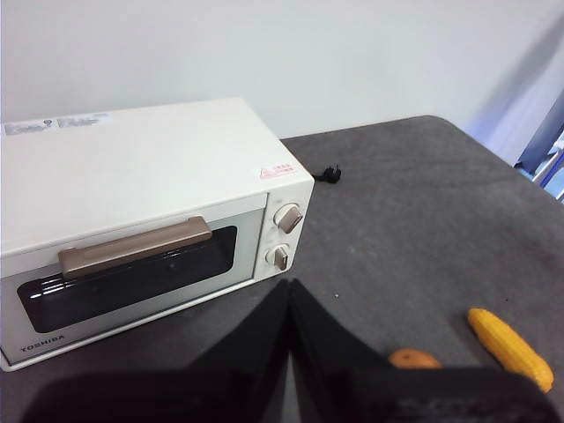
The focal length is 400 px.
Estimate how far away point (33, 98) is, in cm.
61.4
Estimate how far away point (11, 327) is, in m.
0.389
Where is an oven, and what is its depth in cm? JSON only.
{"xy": [133, 195], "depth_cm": 40.5}
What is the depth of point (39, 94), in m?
0.613
